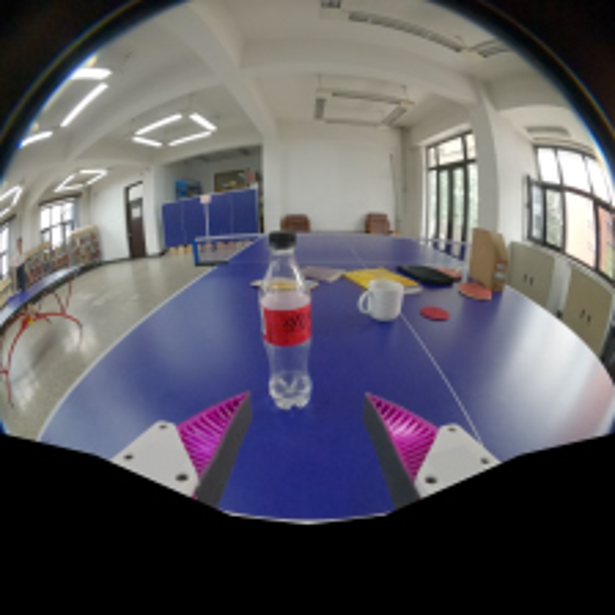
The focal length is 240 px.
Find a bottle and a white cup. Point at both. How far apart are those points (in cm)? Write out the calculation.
Bottle: at (284, 297), depth: about 26.7 cm
White cup: at (383, 297), depth: about 55.6 cm
Offset in the image plane: about 20.6 cm
Depth offset = 55.6 - 26.7 = 28.9 cm
Total distance = sqrt(offset in the image plane^2 + depth offset^2) = sqrt(20.6^2 + 28.9^2) = 35.5 cm
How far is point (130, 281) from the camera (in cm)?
434.5
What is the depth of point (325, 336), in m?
0.533
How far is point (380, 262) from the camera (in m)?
1.220
